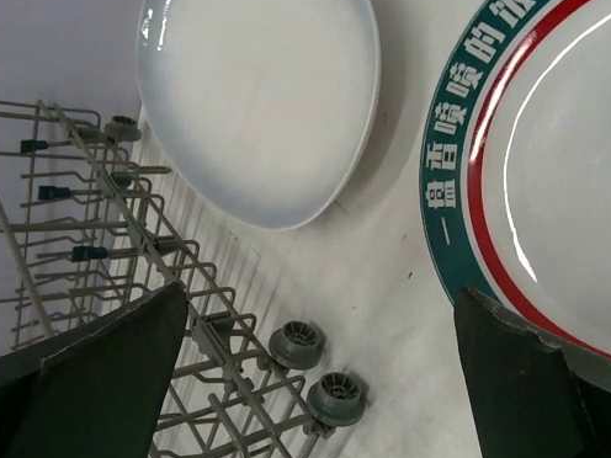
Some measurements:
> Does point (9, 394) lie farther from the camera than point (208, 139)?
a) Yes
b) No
b
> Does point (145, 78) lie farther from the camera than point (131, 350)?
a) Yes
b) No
a
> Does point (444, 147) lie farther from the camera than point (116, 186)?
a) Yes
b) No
b
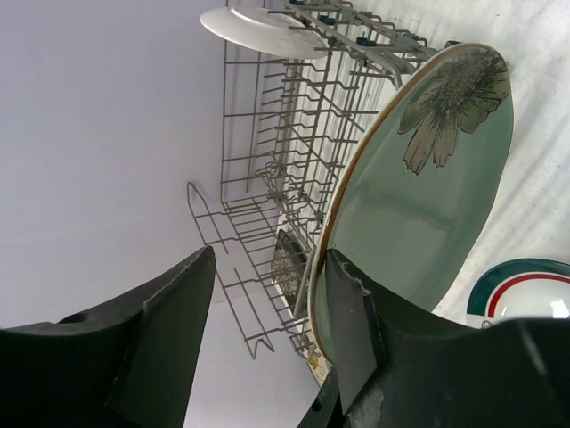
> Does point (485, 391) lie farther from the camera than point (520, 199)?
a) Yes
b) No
b
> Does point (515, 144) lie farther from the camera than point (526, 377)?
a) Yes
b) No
a
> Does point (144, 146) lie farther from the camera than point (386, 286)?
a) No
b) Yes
b
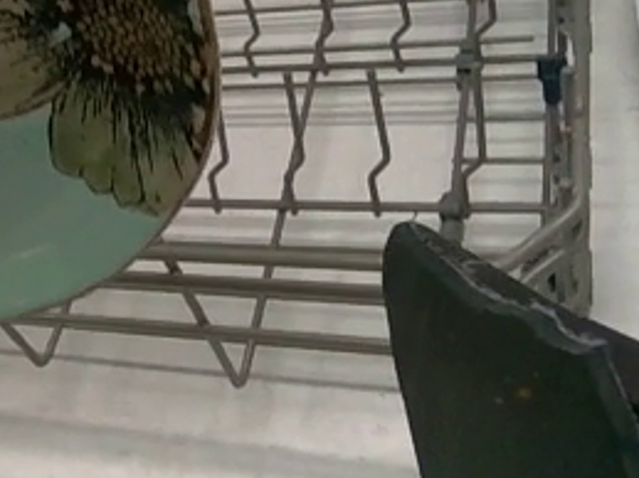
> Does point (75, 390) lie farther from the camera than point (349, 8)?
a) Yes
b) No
b
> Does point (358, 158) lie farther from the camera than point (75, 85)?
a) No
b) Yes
b
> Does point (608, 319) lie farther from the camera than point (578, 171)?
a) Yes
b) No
a
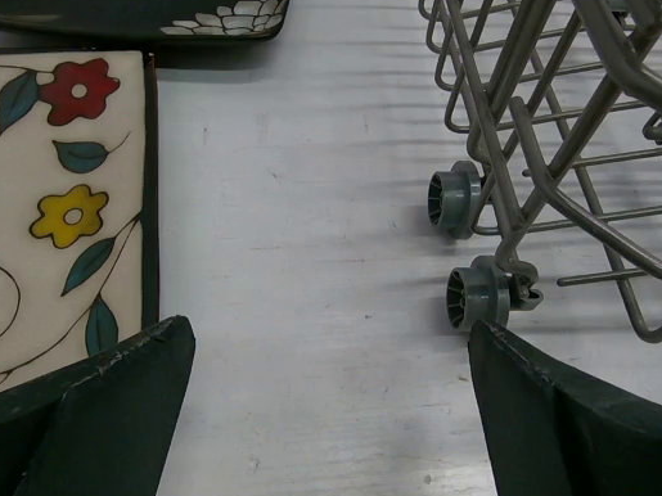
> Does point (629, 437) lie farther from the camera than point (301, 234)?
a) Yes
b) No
b
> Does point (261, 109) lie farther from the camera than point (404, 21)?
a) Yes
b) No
b
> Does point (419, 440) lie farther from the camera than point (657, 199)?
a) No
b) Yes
a
